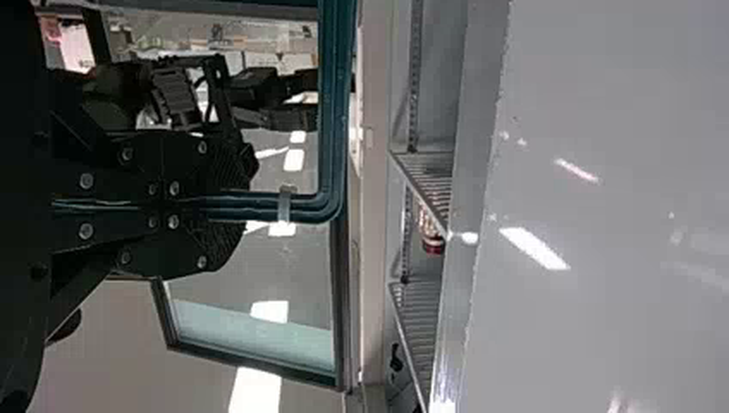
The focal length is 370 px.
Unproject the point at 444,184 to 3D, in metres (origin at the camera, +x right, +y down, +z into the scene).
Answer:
(0.111, -0.028, 0.520)

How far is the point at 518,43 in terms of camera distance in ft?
0.48

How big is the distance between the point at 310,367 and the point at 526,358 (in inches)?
33.80

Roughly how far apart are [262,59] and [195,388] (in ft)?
4.83

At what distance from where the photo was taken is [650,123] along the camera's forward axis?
0.16 m

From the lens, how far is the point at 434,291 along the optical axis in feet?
2.56

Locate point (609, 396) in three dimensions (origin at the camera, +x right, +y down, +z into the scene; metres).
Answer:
(0.145, 0.114, 0.219)

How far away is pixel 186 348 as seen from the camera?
101.8cm

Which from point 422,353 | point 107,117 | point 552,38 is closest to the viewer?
point 552,38

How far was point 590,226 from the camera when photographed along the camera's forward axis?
0.584ft

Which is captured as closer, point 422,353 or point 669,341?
point 669,341

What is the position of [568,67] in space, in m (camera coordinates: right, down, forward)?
(0.083, -0.056, 0.151)

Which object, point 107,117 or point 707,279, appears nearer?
point 707,279

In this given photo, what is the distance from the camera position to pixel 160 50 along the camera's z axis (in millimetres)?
779

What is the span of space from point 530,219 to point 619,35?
83 mm

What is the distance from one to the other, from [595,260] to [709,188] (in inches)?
2.25

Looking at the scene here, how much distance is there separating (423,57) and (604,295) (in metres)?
0.53

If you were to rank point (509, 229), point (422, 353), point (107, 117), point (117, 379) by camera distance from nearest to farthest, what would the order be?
point (509, 229) < point (107, 117) < point (422, 353) < point (117, 379)

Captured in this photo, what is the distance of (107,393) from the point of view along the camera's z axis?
5.366 feet

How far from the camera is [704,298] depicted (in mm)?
191

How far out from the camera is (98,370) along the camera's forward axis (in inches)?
62.62

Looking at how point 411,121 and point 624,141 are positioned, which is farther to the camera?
point 411,121

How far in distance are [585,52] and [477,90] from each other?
44 mm
